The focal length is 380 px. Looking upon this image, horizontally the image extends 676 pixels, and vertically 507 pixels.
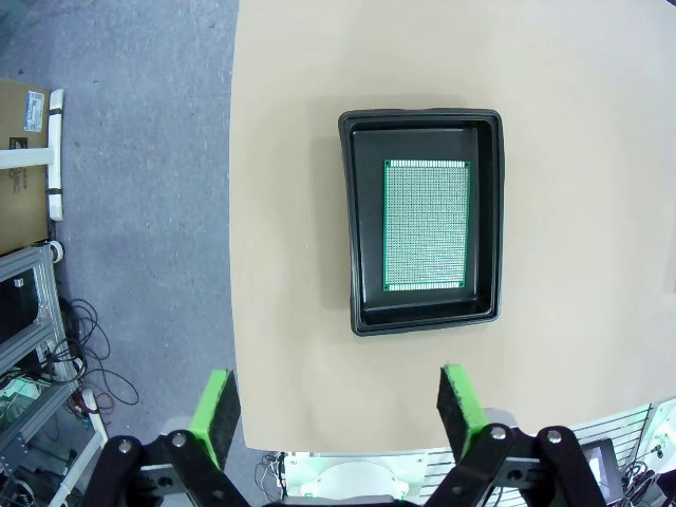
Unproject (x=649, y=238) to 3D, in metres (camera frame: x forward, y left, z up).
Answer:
(0.353, -0.379, 0.024)

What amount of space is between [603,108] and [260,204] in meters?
0.37

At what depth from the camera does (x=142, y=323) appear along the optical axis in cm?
129.0

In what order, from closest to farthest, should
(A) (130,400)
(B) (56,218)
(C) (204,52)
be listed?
(C) (204,52) → (B) (56,218) → (A) (130,400)

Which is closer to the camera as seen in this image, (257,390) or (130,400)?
(257,390)

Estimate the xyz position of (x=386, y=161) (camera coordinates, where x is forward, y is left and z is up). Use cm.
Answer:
(32.0, -4.1, 8.4)

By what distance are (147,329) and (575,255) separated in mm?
1385

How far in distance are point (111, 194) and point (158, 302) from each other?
1.399 ft

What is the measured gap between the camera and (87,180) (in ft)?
3.75

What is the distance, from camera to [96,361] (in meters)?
1.33

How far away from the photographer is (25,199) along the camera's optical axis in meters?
1.00

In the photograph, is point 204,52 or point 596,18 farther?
point 204,52

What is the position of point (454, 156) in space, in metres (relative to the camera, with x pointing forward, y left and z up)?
(0.320, -0.103, 0.090)

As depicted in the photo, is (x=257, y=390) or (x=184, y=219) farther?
(x=184, y=219)

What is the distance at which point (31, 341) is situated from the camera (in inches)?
38.54

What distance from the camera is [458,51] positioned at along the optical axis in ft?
0.98

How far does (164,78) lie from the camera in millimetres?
1075

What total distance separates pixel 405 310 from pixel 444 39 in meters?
0.26

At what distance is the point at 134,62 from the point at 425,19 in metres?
1.18

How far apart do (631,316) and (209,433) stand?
49.5 centimetres

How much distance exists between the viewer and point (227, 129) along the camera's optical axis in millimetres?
1131

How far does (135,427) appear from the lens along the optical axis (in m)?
1.42

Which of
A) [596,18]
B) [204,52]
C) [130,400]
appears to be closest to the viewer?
[596,18]
